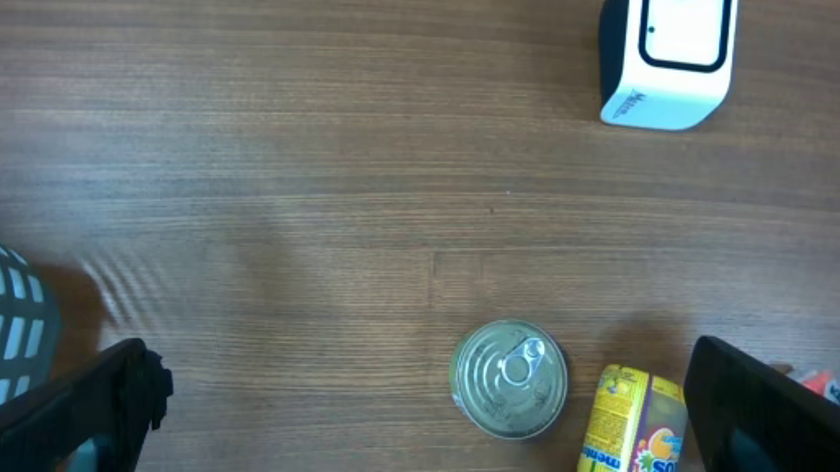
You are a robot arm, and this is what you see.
How far must I push the gripper forward so the fingertips line up with the can seen at (507, 363)? Give it in millimeters. Return JSON. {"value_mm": 191}
Determine the left-right offset of the can seen at (507, 363) from the fingertips. Give it in millimeters. Return JSON. Count right as positive. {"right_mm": 57}
